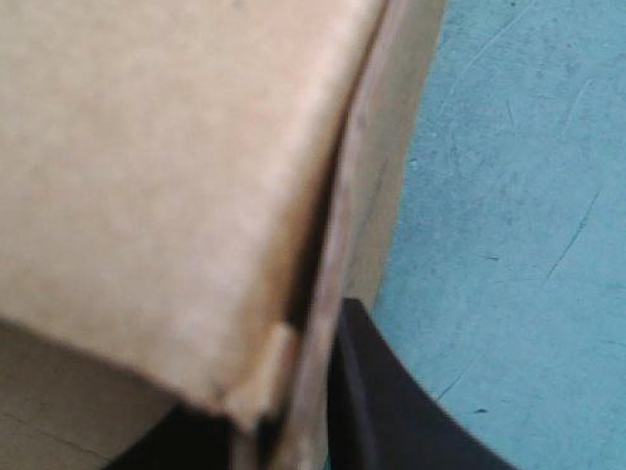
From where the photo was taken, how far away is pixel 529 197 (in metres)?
0.247

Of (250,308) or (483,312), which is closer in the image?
(250,308)

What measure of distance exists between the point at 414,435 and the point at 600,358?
0.176 meters

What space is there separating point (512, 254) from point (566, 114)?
6.5 cm

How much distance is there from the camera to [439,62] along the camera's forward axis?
0.872ft

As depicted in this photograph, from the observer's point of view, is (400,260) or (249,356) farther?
(400,260)

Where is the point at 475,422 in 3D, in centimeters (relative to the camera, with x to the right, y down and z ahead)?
(5.6, 6.4, 22.4)

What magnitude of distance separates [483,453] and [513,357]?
164 mm

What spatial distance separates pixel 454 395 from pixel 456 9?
0.164 m

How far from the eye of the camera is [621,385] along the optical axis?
0.226 meters

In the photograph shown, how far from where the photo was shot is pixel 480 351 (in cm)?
23.1

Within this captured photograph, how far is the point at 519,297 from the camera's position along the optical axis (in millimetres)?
236

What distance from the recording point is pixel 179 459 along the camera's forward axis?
71 millimetres

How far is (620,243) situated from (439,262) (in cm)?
6.8

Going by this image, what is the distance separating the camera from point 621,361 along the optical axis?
22.8 centimetres

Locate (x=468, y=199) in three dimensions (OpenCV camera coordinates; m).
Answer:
(0.061, -0.014, 0.248)

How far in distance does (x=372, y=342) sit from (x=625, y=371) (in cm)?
16.2

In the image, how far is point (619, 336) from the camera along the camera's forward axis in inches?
9.08

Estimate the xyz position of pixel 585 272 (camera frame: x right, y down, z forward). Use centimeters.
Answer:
(10.1, 1.3, 23.8)

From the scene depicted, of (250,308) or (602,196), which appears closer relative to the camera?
(250,308)

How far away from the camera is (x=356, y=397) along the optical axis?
8.8cm
